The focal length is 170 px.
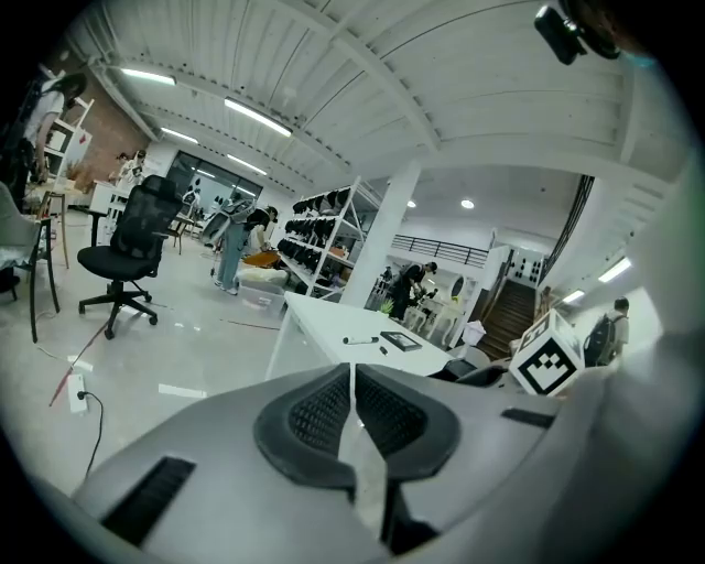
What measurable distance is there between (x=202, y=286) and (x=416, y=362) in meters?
2.621

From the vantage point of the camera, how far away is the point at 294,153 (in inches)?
133.58

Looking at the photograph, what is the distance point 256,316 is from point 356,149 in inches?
125.47

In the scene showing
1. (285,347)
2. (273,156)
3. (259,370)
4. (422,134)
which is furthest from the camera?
(273,156)

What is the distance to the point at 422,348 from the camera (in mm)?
612

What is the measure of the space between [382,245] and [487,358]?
1626mm

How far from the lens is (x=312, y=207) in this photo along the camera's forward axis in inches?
102.04

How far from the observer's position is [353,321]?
61.0 centimetres

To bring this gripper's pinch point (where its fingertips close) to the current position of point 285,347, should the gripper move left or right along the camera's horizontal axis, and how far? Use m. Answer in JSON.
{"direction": "left", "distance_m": 0.277}

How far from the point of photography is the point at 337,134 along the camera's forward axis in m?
2.315

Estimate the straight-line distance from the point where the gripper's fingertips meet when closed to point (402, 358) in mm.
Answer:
402

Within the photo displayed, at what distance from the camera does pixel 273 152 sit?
11.649 feet

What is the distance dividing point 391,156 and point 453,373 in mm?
3104

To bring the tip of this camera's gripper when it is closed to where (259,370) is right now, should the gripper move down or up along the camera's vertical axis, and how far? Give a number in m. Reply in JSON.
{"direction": "down", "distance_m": 0.639}

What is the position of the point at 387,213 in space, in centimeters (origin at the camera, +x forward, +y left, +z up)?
(203.6, -45.6, 89.3)

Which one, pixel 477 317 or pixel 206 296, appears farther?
pixel 477 317

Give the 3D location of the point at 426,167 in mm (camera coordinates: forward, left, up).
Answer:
(1900, -1022, 1560)

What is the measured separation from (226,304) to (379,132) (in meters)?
3.197

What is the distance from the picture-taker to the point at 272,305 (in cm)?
214.2

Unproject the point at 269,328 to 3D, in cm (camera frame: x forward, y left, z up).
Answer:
(176.2, 94.8, -53.9)

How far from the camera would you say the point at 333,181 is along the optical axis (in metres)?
3.942

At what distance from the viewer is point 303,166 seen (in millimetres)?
3924

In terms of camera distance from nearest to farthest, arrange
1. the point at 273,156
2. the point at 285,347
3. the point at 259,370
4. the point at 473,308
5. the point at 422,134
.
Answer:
the point at 285,347 < the point at 259,370 < the point at 422,134 < the point at 473,308 < the point at 273,156

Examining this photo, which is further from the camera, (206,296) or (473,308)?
(473,308)

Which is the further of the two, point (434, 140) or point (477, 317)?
point (477, 317)

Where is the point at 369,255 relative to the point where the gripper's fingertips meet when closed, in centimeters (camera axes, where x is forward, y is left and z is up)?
(195.6, -21.4, 39.4)

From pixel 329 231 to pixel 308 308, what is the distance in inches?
61.40
